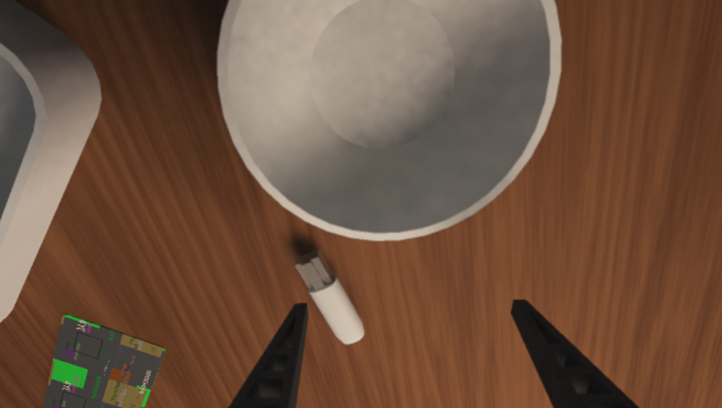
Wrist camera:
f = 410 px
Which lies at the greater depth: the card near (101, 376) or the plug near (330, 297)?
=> the card
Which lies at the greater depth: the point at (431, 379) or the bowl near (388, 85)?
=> the point at (431, 379)
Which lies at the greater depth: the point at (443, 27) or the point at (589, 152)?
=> the point at (589, 152)
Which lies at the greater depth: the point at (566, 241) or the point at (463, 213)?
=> the point at (566, 241)
